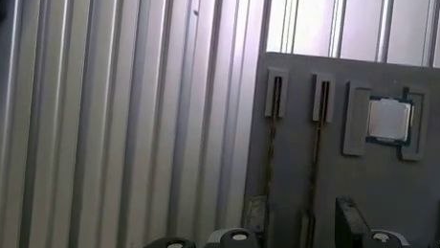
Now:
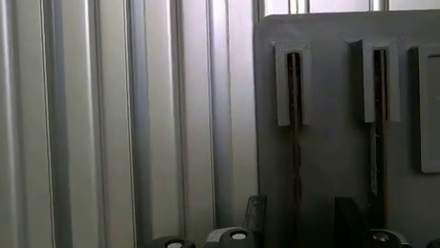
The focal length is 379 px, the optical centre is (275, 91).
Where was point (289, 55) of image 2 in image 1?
[276, 77]
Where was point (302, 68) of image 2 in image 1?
[282, 87]
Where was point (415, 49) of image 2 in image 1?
[348, 83]
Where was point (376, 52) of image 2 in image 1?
[323, 82]
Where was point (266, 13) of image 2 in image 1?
[267, 50]
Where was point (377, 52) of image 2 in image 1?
[324, 82]
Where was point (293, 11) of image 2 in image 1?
[282, 51]
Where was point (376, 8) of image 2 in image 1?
[332, 54]
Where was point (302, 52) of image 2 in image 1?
[283, 77]
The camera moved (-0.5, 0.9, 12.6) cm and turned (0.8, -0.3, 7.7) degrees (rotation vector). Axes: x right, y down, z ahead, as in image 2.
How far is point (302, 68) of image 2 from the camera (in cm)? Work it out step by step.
Match in image 1: (282, 87)
Lens distortion: small
Without the rotation = (282, 87) rotated by (-0.8, 0.3, -7.7) degrees = (284, 91)
Parallax in y = 91 - 68 = 23 px
Pixels from centre = 91 - 91 = 0 px
Depth = (focal length · move down - pixels from centre · move ahead) / parallax = (379 · 0.9 - 0 · 12.6) / 23 = (341.1 - 0) / 23 = 341.1 / 23 = 14.8 cm
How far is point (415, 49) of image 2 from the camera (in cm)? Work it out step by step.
Match in image 1: (348, 83)
Lens distortion: small
Without the rotation = (348, 83) rotated by (-0.8, 0.3, -7.7) degrees = (349, 78)
Parallax in x = 349 - 415 = -66 px
Pixels from centre = 349 - 275 = 74 px
Depth = (focal length · move right - pixels from centre · move ahead) / parallax = (379 · (-0.5) - 74 · 12.6) / (-66) = (-189.5 - 932.4) / (-66) = -1121.9 / (-66) = 17.0 cm
